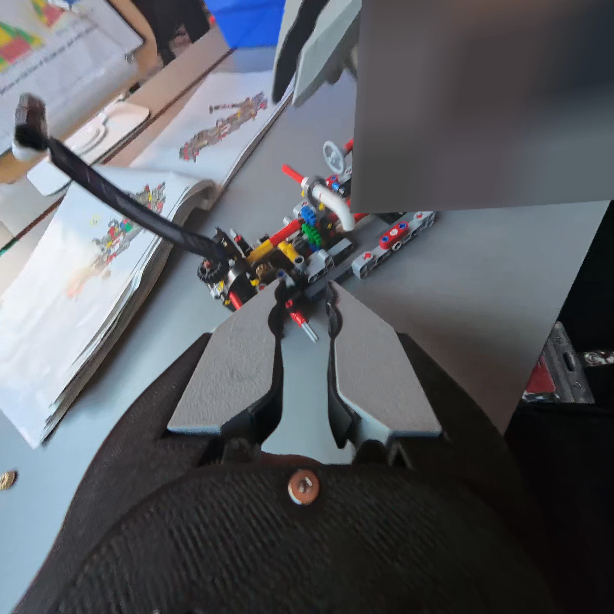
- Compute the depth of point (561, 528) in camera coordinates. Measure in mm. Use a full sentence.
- Point (561, 528) sits 186 mm from the camera.
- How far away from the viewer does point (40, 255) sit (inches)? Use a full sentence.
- Point (40, 255) sits 12.0 in from the camera.
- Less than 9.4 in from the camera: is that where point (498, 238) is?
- Yep.
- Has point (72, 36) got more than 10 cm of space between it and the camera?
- Yep.
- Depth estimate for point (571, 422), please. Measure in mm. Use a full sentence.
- The range from the camera to point (571, 422) is 208 mm.
